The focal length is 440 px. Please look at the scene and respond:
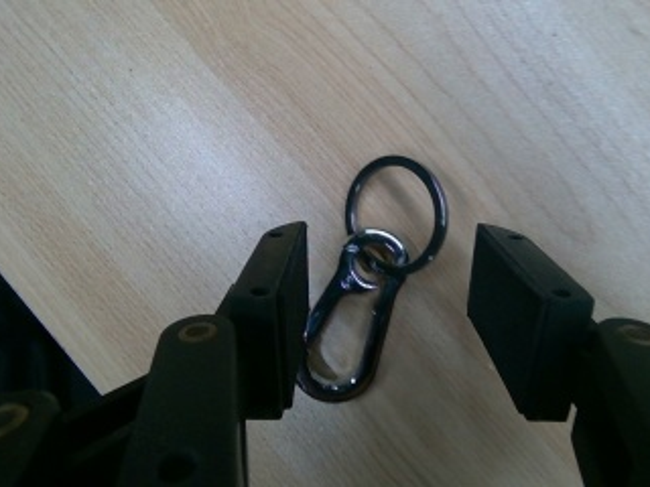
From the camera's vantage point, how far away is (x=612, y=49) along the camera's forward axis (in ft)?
0.344

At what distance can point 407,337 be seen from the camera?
0.118 m

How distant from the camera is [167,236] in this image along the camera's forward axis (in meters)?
0.131

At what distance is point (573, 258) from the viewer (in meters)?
0.109

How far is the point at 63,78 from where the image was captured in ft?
0.445

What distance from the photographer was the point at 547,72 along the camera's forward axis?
0.355ft

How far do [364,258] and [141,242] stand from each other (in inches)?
2.59

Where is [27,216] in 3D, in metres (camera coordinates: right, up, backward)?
(-0.090, 0.008, -0.139)

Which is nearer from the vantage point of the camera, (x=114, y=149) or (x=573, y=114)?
(x=573, y=114)

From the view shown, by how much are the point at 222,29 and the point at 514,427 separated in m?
0.135

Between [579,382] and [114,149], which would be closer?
[579,382]

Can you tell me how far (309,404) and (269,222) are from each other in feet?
0.172

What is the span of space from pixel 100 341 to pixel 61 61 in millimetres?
84

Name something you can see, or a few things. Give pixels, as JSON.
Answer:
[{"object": "keyring clip", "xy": [358, 327]}]

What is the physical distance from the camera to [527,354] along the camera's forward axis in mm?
73

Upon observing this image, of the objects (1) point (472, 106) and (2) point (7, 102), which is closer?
(1) point (472, 106)

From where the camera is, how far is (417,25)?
11.4 centimetres

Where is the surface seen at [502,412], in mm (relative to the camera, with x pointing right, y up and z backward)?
(47, -45, -113)
